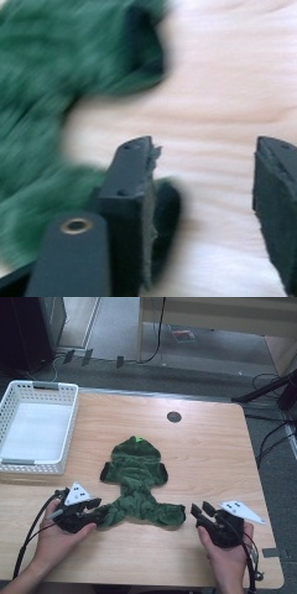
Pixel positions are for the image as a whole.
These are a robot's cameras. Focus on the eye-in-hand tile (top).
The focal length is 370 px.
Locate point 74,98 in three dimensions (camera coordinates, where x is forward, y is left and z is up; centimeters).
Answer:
(23.8, 4.7, 3.2)

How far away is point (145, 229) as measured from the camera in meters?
0.077

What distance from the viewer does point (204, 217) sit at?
0.164 m

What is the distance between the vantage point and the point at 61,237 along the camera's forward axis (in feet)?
0.224

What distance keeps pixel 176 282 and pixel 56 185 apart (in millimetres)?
69

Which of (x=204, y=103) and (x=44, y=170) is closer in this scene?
(x=44, y=170)

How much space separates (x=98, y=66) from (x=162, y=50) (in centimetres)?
4.3

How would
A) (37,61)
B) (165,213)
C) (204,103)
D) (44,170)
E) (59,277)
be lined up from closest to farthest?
(59,277), (165,213), (44,170), (204,103), (37,61)

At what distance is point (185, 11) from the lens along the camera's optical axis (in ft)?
0.888

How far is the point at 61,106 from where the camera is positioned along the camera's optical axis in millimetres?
220

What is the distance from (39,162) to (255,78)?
0.128 m

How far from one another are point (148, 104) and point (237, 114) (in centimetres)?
5.5

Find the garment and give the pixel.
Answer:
[22, 104]

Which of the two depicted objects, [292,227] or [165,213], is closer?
[292,227]

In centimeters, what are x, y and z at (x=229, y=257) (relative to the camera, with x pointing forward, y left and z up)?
(14.9, -3.4, -4.5)

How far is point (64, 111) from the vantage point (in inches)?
9.32

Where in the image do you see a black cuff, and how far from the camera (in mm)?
(167, 205), 160 mm

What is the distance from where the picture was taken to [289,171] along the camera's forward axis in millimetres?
79

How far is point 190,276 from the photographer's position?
0.490 ft
